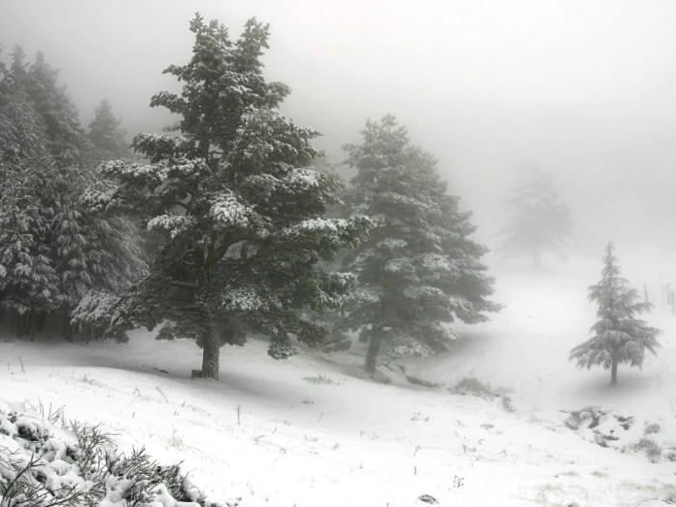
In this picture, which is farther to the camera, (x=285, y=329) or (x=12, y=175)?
(x=12, y=175)

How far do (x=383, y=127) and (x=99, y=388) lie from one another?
19088mm

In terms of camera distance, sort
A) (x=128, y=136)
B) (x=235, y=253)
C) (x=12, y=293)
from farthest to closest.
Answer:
(x=128, y=136), (x=235, y=253), (x=12, y=293)

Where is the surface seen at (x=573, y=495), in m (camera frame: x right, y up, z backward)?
(4.02, -4.13, -7.75)

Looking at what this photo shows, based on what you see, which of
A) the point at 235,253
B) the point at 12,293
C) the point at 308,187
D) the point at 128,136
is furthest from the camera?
the point at 128,136

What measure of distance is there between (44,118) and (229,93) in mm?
27062

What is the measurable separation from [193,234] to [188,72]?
530cm

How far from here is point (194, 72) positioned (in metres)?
14.0

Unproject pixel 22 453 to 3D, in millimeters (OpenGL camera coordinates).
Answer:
(-2655, -1680, -3760)

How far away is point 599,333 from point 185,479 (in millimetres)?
18350

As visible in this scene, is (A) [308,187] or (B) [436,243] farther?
(B) [436,243]

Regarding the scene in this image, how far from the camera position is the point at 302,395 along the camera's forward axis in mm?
15711

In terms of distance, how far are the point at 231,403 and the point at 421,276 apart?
14.8 metres

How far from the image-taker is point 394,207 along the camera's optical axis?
77.1 feet

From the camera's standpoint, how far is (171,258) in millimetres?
13850

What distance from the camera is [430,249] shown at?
24026mm

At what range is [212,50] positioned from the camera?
13.8 meters

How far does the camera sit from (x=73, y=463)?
13.0ft

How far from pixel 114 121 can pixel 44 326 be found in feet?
60.8

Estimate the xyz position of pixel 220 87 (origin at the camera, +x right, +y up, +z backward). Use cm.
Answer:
(-366, 518, -1404)

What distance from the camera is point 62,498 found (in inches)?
133

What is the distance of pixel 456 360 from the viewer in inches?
1005

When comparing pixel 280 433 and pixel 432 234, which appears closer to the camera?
pixel 280 433
